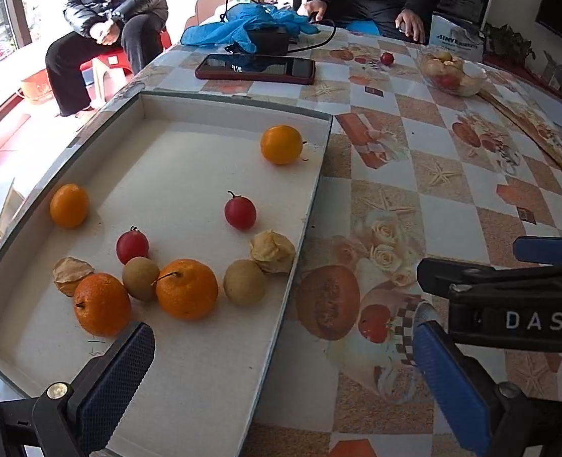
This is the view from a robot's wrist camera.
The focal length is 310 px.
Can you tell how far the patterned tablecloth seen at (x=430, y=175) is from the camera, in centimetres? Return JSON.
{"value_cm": 27.4}
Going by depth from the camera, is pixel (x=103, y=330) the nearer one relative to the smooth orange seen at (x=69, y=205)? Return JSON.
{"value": true}
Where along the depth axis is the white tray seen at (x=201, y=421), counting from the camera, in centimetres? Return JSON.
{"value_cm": 14.1}
